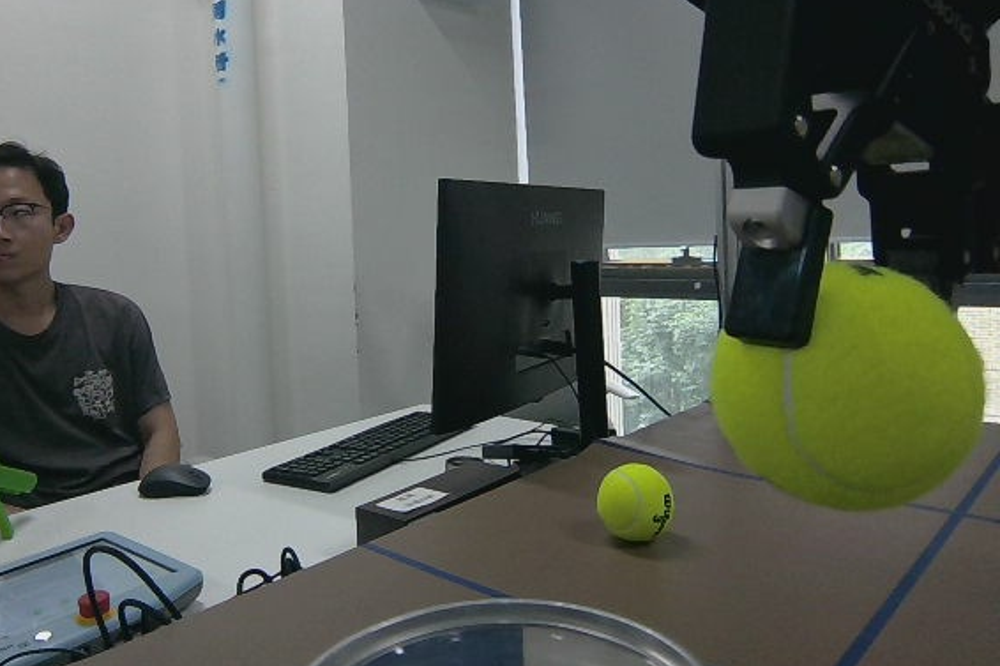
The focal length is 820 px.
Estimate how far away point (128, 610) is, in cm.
70.9
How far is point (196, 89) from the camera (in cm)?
261.6
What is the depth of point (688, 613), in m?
0.601
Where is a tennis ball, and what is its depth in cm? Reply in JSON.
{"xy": [861, 417], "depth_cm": 21.8}
